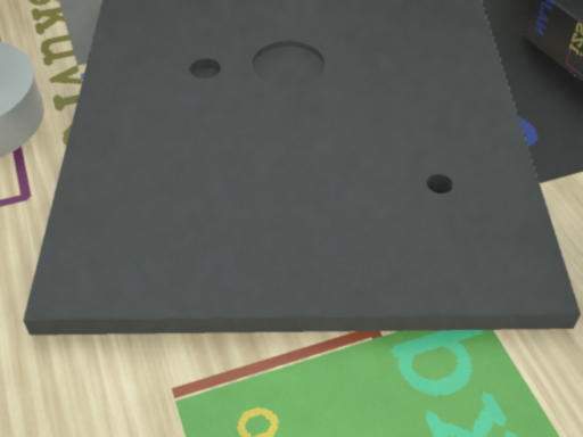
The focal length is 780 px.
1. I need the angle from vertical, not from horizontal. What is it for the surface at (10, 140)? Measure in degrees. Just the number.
0
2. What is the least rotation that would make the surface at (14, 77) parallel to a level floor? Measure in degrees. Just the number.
0
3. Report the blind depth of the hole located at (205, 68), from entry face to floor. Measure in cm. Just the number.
0.5
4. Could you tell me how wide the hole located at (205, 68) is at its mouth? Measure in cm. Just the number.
1.4
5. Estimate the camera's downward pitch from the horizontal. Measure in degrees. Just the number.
49
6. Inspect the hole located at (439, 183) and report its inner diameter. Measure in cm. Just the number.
1.0
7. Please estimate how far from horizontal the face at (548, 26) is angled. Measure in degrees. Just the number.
90
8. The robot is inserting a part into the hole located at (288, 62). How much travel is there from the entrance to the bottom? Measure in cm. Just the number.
0.3
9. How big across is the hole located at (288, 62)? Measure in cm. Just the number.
3.2
